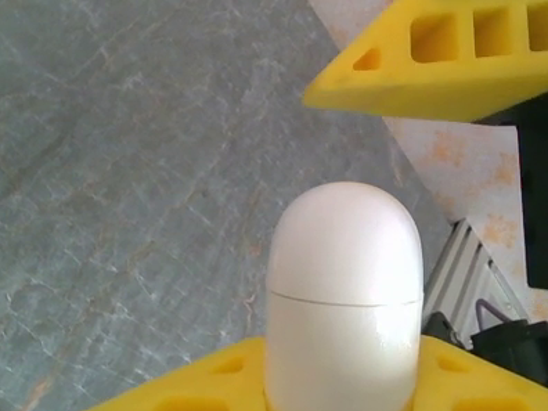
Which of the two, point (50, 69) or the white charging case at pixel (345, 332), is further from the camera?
point (50, 69)

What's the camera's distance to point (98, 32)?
42.4 cm

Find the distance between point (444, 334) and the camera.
59.0 cm

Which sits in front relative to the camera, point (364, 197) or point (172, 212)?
point (364, 197)

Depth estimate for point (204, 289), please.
39.9 cm

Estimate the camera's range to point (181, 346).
36.9 cm

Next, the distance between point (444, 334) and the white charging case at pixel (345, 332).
56.9 cm

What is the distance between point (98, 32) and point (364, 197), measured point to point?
40.3 cm

